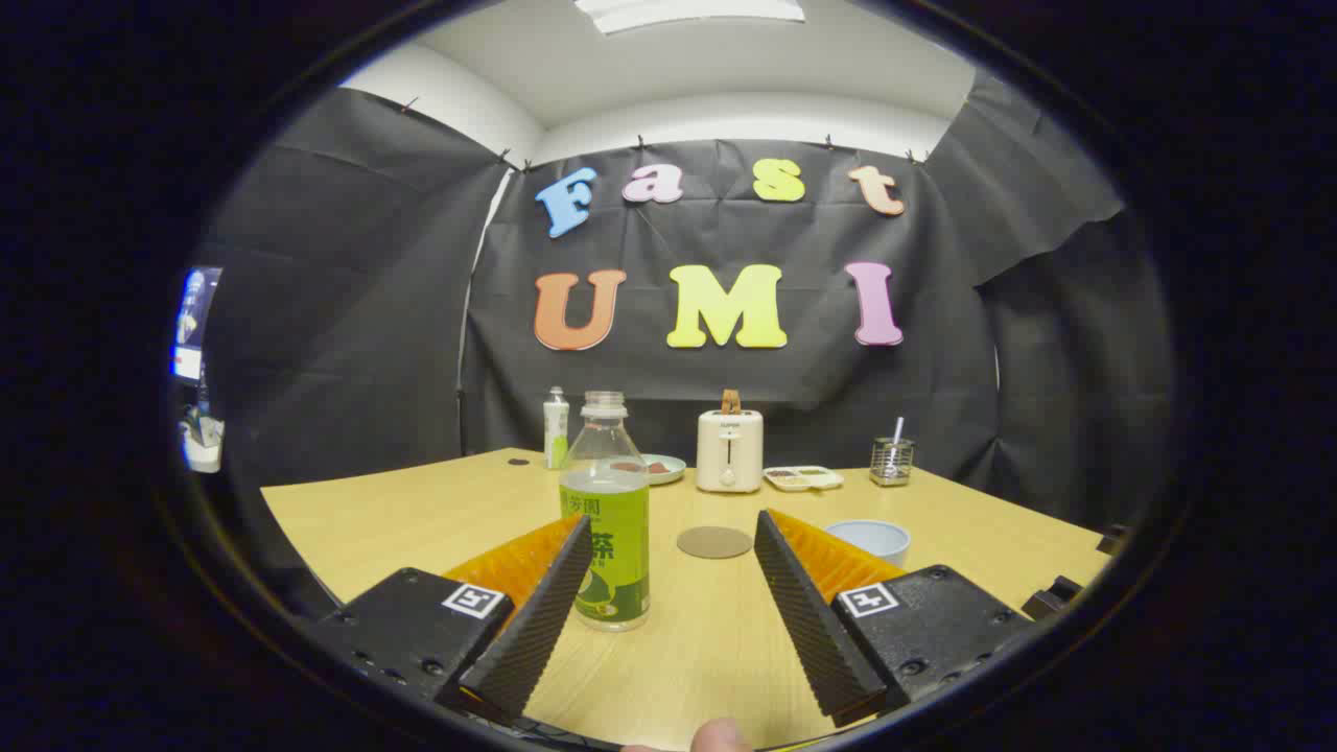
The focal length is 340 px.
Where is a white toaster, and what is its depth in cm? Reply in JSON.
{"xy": [726, 431], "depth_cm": 58.5}
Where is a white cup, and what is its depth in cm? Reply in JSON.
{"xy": [884, 539], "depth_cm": 18.2}
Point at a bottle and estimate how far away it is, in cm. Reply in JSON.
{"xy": [606, 482], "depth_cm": 17.5}
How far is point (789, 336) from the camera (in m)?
0.90
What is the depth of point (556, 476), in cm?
63.3
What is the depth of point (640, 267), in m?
0.96
